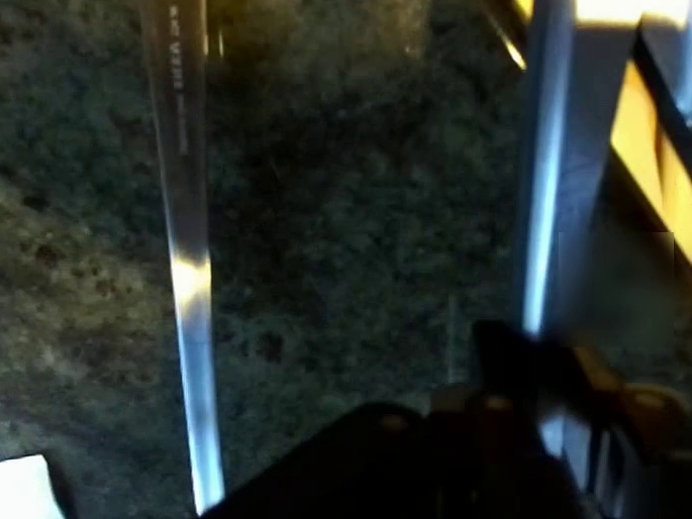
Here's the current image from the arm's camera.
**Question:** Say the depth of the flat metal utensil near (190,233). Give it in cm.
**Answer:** 23.6

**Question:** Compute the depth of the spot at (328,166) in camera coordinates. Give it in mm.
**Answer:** 233

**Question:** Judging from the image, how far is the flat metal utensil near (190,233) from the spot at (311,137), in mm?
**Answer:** 48

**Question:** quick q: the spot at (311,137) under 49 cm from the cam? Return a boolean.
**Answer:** True

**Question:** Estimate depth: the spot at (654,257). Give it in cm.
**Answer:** 23.5

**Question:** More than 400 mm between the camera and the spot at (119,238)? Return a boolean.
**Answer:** False

